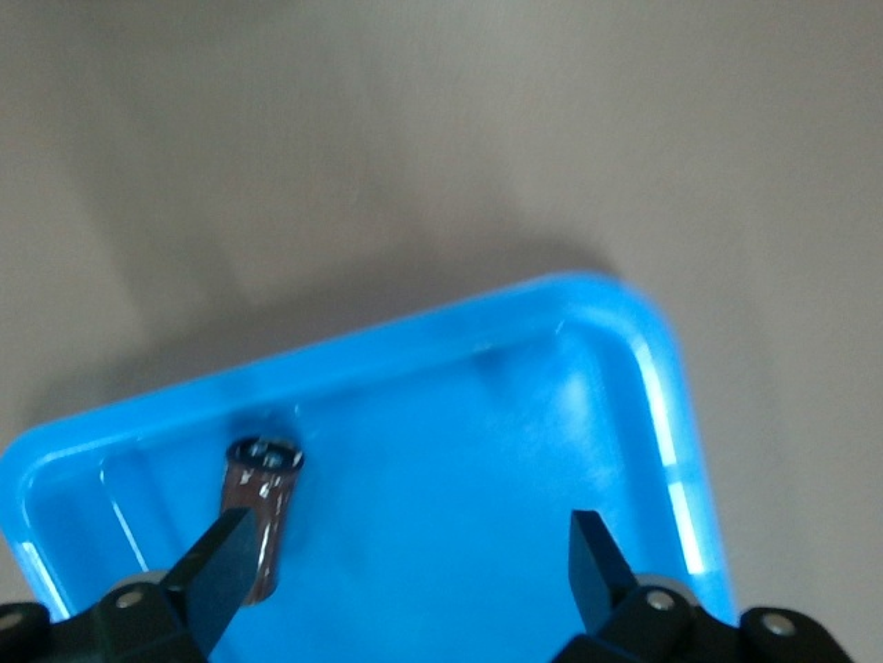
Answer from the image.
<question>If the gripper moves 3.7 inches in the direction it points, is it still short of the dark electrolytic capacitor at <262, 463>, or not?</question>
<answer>Nope.</answer>
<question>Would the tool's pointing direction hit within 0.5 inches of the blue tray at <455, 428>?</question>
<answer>Nope.</answer>
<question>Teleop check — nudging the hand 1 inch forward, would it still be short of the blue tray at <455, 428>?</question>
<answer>Yep.</answer>
